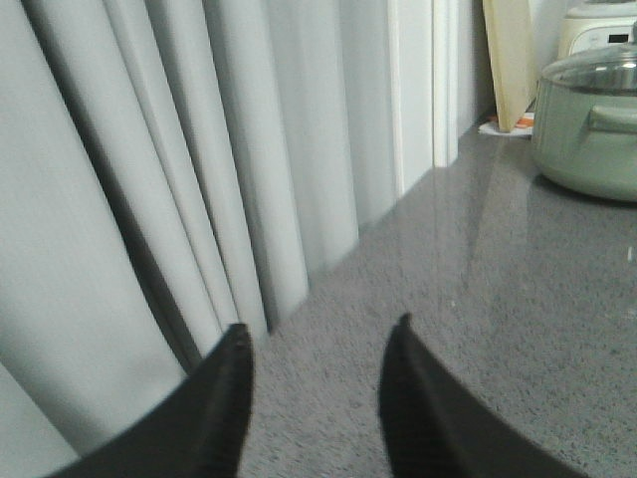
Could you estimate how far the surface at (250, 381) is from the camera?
Approximately 10.4 centimeters
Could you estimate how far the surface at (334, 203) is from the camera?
Approximately 56.4 centimeters
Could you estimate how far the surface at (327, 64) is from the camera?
Approximately 50.0 centimeters
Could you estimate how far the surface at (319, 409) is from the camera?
Approximately 35.0 centimeters
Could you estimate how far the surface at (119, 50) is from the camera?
Approximately 27.9 centimeters
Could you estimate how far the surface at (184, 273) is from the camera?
Approximately 36.0 centimeters
